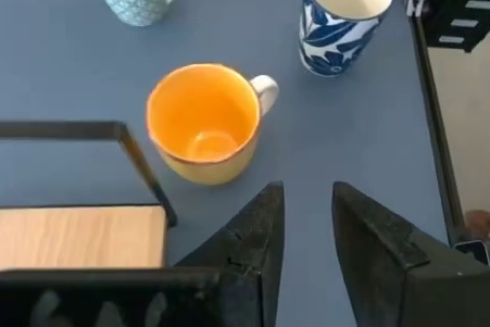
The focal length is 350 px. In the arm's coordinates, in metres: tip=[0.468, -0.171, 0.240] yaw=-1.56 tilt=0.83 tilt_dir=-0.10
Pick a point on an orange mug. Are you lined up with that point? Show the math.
Orange mug: pixel (202, 123)
Where the gripper would land, going straight down: (257, 273)
Offset right in the image: about -0.059 m
Offset up in the image: about 0.132 m
Image right, in the arm's axes = (cos(yaw), sin(yaw)) = (cos(-1.56), sin(-1.56)) = (0.011, -1.000)
Image up, in the arm's axes = (-sin(yaw), cos(yaw)) = (1.000, 0.011)
Move = offset right * image right + offset up * image up = -0.059 * (0.011, -1.000) + 0.132 * (1.000, 0.011) = (0.131, 0.060) m
Goal = tip + move = (0.468, -0.171) + (0.131, 0.060) = (0.599, -0.111) m
Distance to move = sqrt(0.131^2 + 0.060^2) = 0.144 m
Lined up (within 0.02 m)? 0.144 >= 0.02, so no
